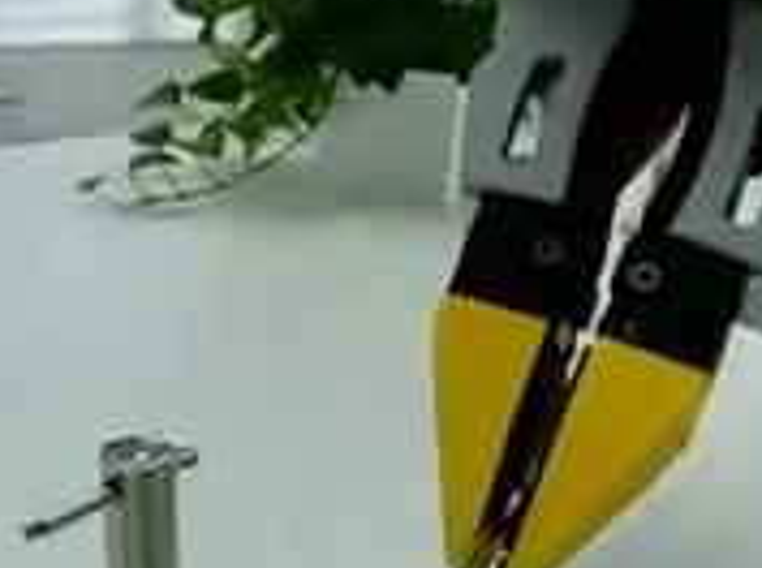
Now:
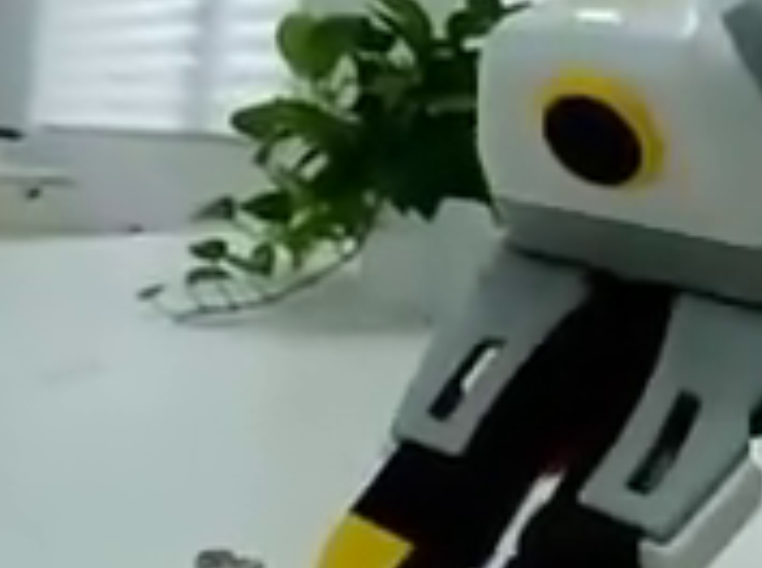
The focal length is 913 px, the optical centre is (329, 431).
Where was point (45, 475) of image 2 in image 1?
out of view
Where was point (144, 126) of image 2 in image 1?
[90, 40]
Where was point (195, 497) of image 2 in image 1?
[142, 386]
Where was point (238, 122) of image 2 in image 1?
[183, 5]
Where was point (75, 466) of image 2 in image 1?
out of view
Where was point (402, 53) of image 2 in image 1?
out of view
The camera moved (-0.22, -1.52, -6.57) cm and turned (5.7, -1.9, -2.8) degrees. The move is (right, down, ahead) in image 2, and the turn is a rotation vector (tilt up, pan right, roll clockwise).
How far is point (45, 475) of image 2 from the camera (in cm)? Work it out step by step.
Match in image 1: out of view, so can't triangulate
Depth by eye ≈ 43.0 cm
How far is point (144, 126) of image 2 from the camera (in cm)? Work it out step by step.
Match in image 1: (90, 40)
Lens distortion: too large to triangulate
Depth by eye ≈ 375.0 cm
